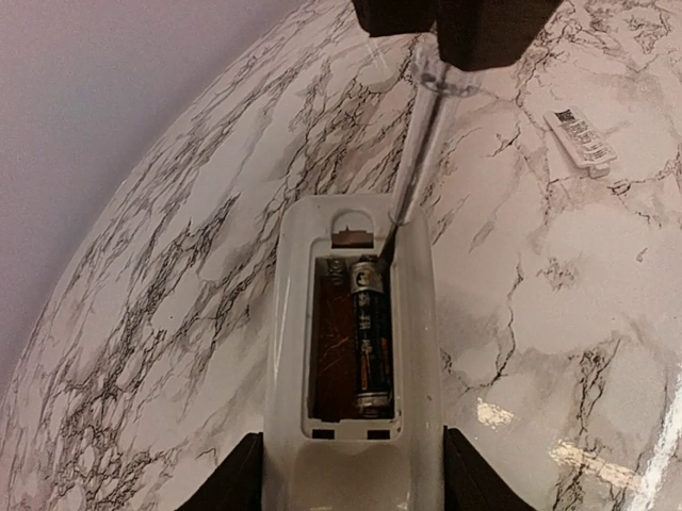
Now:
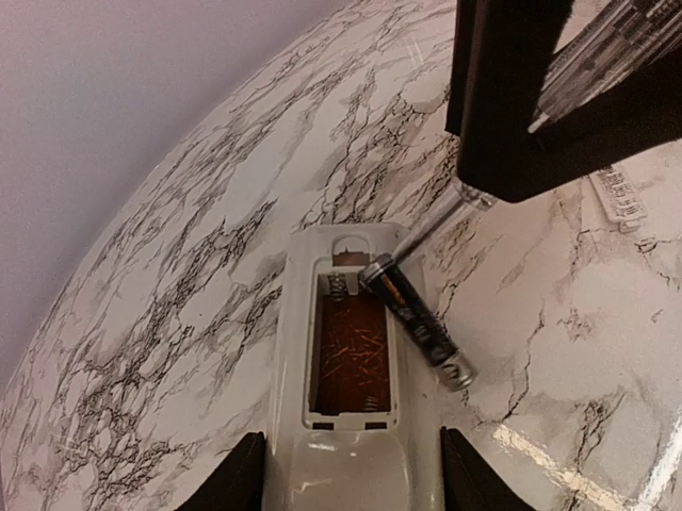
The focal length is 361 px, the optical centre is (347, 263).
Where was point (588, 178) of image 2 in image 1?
[551, 130]
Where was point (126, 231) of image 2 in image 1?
[97, 248]
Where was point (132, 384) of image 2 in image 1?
[111, 398]
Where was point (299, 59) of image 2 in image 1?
[256, 61]
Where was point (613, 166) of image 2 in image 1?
[575, 116]
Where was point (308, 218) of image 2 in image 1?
[271, 207]
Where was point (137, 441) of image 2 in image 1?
[120, 455]
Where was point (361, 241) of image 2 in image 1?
moved
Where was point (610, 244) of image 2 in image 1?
[581, 190]
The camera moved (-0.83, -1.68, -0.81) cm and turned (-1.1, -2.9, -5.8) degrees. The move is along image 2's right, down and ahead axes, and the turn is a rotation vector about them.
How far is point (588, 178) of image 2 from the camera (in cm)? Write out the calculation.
Same point in image 1: (551, 130)
Lens distortion: too large to triangulate
Depth ~ 17.6 cm
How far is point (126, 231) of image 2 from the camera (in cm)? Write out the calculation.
Same point in image 1: (97, 248)
Lens distortion: too large to triangulate
Depth ~ 41.3 cm
